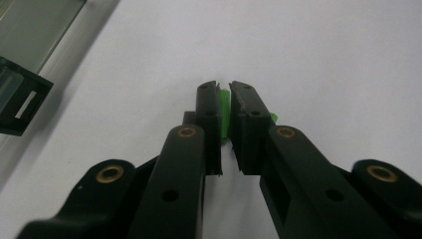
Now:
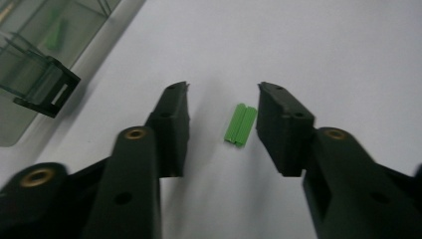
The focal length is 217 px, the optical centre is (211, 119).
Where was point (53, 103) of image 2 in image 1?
[17, 116]
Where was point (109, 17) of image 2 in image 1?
[88, 0]
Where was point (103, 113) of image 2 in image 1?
[85, 125]
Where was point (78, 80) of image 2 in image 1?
[50, 85]
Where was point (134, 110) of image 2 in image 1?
[125, 120]
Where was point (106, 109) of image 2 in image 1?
[90, 120]
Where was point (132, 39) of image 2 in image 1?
[119, 28]
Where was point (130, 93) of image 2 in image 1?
[119, 98]
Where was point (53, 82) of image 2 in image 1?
[11, 91]
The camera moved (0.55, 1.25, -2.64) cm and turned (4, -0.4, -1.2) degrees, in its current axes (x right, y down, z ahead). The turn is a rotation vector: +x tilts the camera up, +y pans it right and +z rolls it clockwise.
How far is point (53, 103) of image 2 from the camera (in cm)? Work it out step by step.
Same point in image 1: (17, 116)
Lens distortion: small
Corrected for the turn = (17, 116) rotated by (-4, 0.4, 1.2) degrees = (19, 127)
Disparity in x = 19 − 53 = -34 px
Pixels from centre = 19 − 211 = -192 px
Depth = (focal length × move right − pixels from centre × move ahead) / disparity = (217 × 0.55 − (-192) × (-2.64)) / (-34) = (119.35 − 506.88) / (-34) = -387.53 / (-34) = 11.4 cm
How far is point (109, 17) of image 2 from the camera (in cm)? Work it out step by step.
Same point in image 1: (88, 0)
Lens distortion: small
Corrected for the turn = (88, 0) rotated by (-4, 0.4, 1.2) degrees = (96, 17)
Disparity in x = 96 − 109 = -13 px
Pixels from centre = 96 − 211 = -115 px
Depth = (focal length × move right − pixels from centre × move ahead) / disparity = (217 × 0.55 − (-115) × (-2.64)) / (-13) = (119.35 − 303.6) / (-13) = -184.25 / (-13) = 14.2 cm
